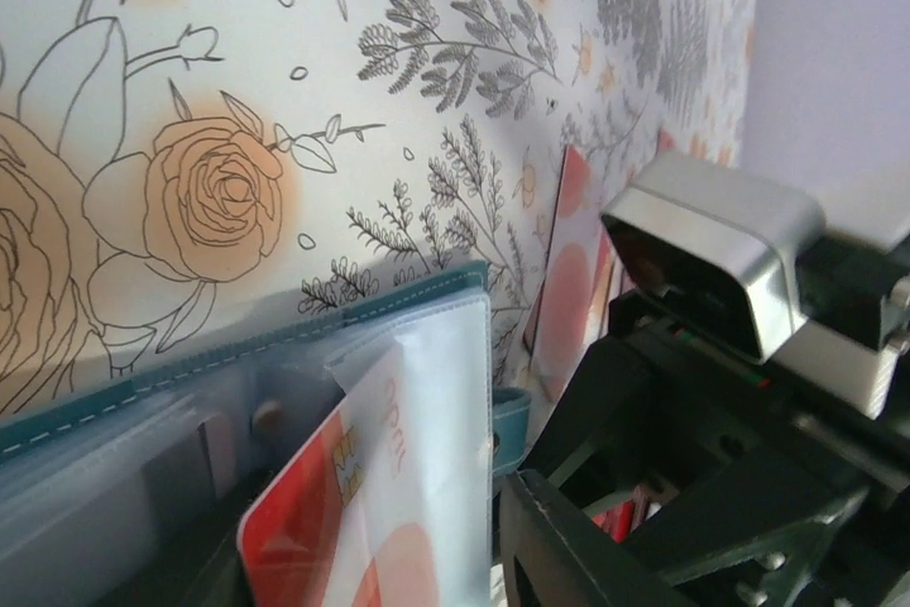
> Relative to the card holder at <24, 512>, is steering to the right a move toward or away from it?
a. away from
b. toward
a. away from
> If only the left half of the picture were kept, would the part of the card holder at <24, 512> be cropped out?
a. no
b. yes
a. no
